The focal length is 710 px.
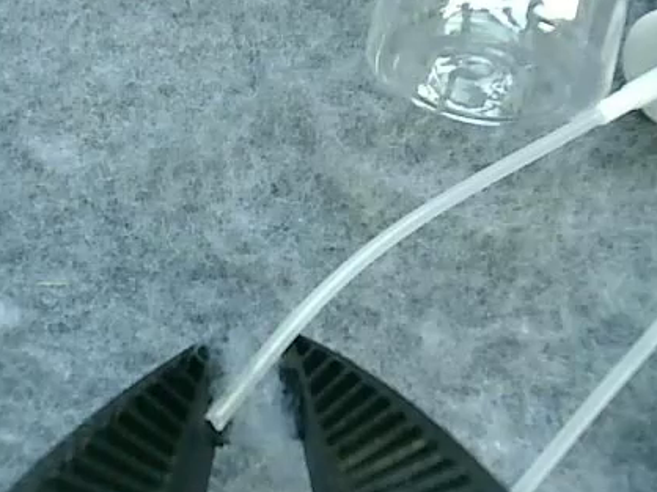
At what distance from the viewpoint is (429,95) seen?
0.146 metres

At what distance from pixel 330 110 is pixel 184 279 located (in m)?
0.045

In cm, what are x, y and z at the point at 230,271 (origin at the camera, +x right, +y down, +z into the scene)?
(-1.9, 0.5, 13.9)

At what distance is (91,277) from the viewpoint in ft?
0.451

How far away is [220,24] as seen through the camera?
147 millimetres

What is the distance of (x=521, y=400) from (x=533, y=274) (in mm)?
24

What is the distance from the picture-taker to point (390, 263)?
14.0 centimetres

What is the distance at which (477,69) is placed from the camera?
0.147 metres

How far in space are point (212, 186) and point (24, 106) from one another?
0.142 ft

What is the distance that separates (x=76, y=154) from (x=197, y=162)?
2.5cm

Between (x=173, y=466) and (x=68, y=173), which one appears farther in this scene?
(x=68, y=173)

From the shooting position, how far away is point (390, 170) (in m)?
0.143

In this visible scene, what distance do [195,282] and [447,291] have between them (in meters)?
0.049

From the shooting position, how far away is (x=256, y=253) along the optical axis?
0.139 metres

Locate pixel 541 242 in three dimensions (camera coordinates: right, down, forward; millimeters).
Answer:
(41, -1, 142)

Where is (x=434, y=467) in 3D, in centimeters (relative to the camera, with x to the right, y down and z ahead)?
(1.4, 2.9, 9.4)

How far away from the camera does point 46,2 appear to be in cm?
14.7

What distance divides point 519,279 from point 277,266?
0.153ft

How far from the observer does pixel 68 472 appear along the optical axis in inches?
3.56

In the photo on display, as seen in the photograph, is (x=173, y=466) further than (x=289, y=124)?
No

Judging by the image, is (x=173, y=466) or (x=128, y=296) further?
(x=128, y=296)
